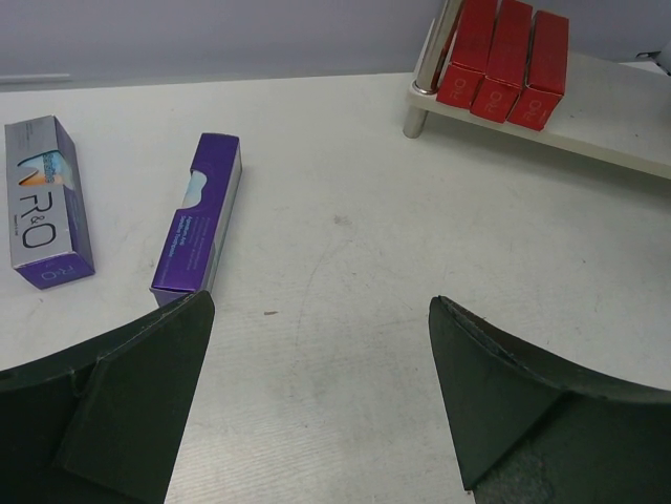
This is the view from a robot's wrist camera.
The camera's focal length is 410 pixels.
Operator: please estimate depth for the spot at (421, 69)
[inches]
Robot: About 18.1 in from the camera.
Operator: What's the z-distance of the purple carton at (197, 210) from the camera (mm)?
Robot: Close to 371 mm.
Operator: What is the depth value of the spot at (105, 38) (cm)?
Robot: That's 52.1 cm.
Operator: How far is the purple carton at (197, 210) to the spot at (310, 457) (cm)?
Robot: It comes to 22.8 cm.
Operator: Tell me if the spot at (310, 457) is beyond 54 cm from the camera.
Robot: no
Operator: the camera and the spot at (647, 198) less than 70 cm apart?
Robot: yes
